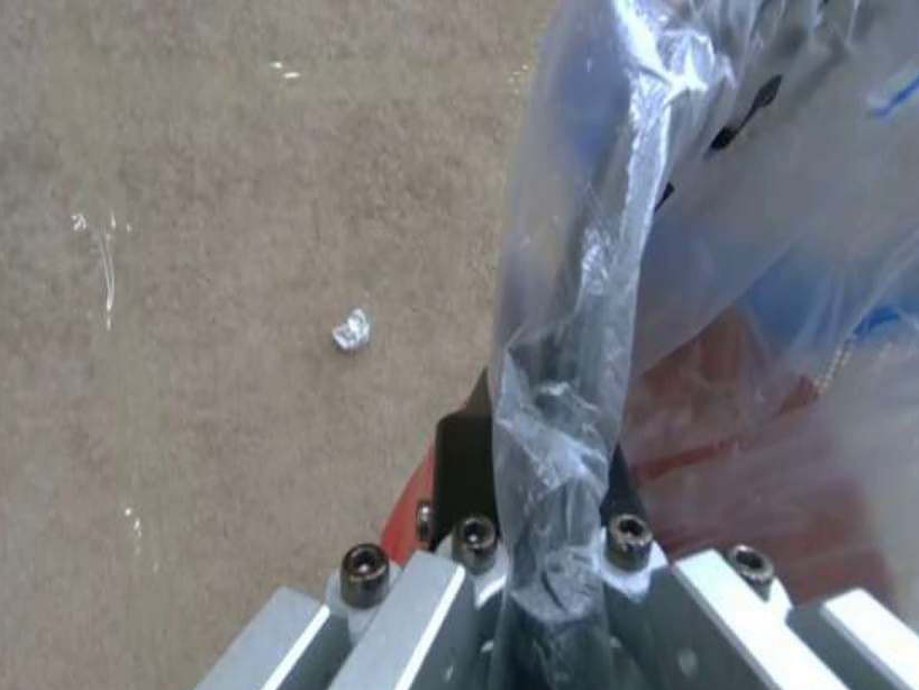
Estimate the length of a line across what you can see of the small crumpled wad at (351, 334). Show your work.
Physical size ≈ 3.7 cm
Opposite edges: (337, 347), (369, 319)
Apparent size = sqrt((369 - 337)^2 + (347 - 319)^2) = 43 px
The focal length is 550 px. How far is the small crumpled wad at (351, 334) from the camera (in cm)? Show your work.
Distance from the camera = focal length * physical size / apparent size = 550 * 3.7 / 43 = 47.3 cm
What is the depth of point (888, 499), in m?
0.188
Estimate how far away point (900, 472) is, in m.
0.185
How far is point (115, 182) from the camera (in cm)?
46.5
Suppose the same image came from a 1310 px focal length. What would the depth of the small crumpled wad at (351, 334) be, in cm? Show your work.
Distance from the camera = focal length * physical size / apparent size = 1310 * 3.7 / 43 = 112.7 cm
